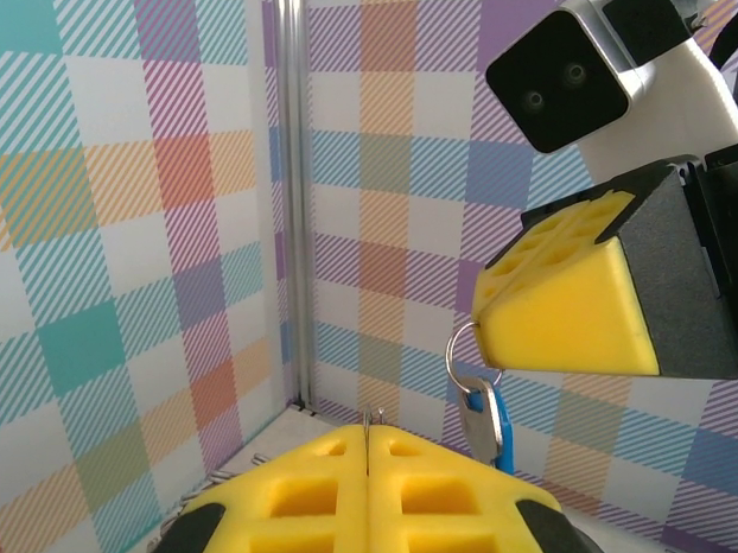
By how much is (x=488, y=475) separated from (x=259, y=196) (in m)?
0.721

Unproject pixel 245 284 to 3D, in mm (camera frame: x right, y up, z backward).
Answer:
(-202, -12, -759)

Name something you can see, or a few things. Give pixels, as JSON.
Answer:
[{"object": "blue-headed key", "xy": [484, 419]}]

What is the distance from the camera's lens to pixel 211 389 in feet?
2.413

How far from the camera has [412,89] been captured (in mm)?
663

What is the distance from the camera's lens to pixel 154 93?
21.53 inches

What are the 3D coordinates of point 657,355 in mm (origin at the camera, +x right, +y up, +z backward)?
(70, -19, -112)

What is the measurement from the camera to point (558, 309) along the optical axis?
11.5cm

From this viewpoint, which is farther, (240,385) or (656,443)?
(240,385)

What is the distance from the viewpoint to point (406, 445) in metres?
0.082

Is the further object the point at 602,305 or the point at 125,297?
the point at 125,297

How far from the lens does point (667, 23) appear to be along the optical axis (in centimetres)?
13.8

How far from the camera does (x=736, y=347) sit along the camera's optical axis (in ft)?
0.429

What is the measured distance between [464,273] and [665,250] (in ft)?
1.984

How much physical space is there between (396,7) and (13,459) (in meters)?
0.714

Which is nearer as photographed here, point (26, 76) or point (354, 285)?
point (26, 76)

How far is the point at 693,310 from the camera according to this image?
0.397ft

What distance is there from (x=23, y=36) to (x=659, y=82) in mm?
513
